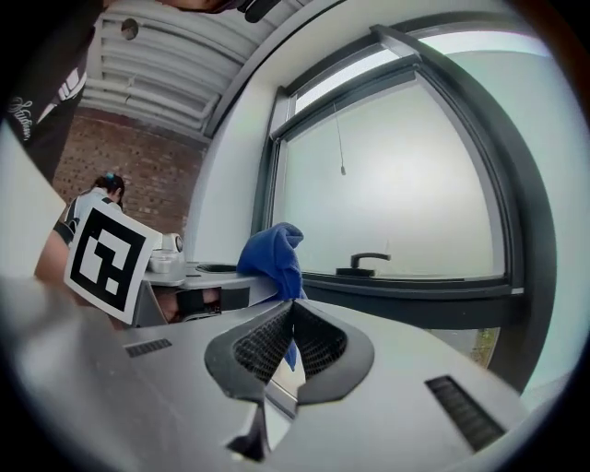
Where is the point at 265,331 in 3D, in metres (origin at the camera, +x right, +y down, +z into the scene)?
(-0.018, 0.057, 0.071)

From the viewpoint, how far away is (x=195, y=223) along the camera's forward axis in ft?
1.710

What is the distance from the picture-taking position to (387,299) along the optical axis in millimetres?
266

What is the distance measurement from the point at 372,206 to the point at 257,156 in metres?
0.681

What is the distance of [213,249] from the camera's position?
20.98 inches

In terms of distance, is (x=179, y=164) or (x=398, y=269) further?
(x=179, y=164)

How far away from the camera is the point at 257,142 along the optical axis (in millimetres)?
739

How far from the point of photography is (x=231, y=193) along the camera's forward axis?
61.4 centimetres

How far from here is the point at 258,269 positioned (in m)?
0.121

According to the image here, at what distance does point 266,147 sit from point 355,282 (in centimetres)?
84.0

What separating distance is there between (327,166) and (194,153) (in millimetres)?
1788

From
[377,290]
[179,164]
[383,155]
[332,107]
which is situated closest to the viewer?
[377,290]

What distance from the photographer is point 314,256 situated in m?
0.514

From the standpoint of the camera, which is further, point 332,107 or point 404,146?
point 332,107

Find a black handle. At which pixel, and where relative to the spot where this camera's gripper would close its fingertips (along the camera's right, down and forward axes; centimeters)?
(357, 259), offset (18.2, 2.0, 26.4)

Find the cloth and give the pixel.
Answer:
(272,254)

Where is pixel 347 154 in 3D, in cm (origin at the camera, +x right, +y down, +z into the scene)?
(20.3, -31.2, 48.3)

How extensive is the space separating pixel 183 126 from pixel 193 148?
305 millimetres

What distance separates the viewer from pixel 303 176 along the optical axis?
0.639 metres
